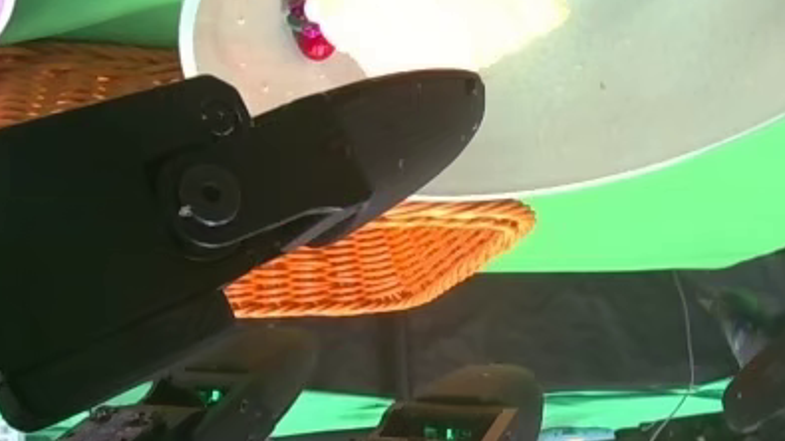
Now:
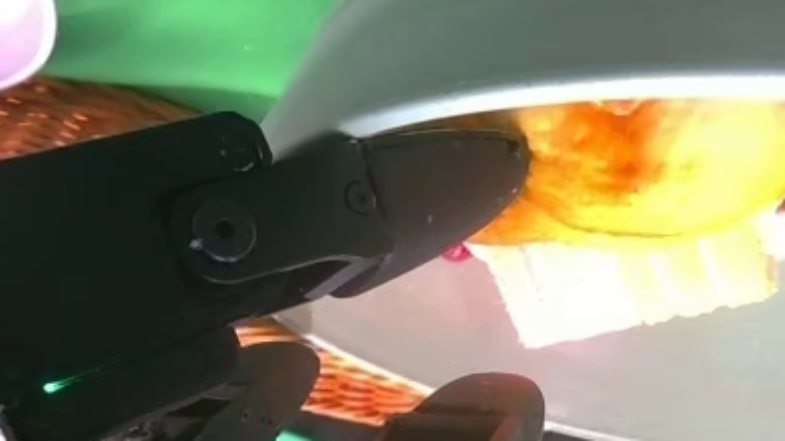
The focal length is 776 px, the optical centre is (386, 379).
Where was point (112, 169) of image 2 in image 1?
on the gripper
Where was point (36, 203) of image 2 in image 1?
on the gripper
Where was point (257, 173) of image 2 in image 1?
on the gripper
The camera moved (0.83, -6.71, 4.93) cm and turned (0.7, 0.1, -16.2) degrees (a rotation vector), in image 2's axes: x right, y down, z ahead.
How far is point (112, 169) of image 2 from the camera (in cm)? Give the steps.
Same point in image 1: it moves with the camera, so can't triangulate
Estimated depth ≈ 7.2 cm
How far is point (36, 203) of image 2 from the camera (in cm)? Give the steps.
Same point in image 1: it moves with the camera, so can't triangulate
Estimated depth ≈ 6.9 cm
